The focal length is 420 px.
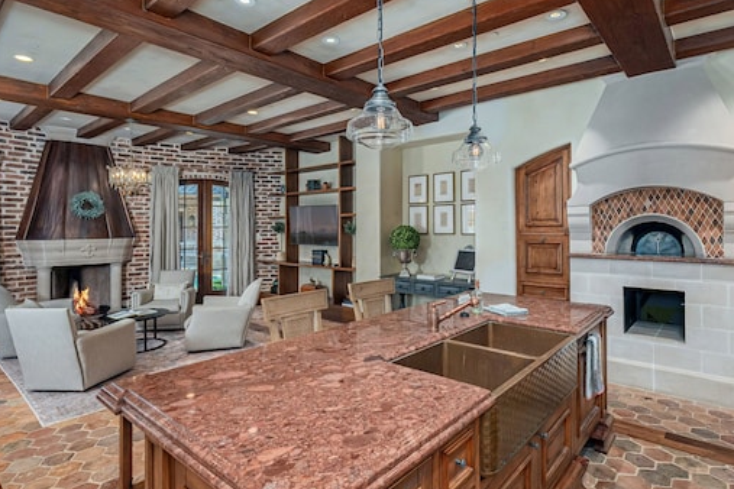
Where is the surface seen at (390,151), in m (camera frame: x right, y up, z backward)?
(0.34, 1.33, -5.84)

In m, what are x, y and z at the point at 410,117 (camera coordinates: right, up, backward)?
(0.52, 1.50, -4.85)

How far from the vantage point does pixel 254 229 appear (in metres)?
7.75

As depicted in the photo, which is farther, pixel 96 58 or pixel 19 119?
pixel 19 119

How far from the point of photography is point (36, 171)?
5.91 m

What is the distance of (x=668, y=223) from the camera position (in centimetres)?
365

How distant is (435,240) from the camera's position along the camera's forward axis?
579 centimetres

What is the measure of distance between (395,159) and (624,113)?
3.06 m

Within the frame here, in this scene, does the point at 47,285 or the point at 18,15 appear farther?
the point at 47,285

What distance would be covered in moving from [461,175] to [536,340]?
345cm

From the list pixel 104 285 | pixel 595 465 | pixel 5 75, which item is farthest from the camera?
pixel 104 285

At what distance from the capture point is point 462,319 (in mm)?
2612

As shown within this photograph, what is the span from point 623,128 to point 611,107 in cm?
23

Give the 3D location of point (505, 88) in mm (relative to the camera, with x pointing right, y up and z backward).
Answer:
(1423, 1591, -4136)

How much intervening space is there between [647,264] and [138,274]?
22.5ft

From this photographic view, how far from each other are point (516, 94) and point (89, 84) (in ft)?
13.8

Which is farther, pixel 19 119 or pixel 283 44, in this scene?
pixel 19 119

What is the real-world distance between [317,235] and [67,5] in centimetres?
484

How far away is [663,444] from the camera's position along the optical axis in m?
2.80

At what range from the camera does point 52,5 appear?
238 cm

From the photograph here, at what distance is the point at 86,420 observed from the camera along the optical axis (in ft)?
10.9

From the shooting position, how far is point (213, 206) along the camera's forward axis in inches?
296

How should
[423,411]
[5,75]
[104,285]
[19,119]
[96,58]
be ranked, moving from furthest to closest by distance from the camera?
[104,285] > [19,119] > [5,75] > [96,58] > [423,411]
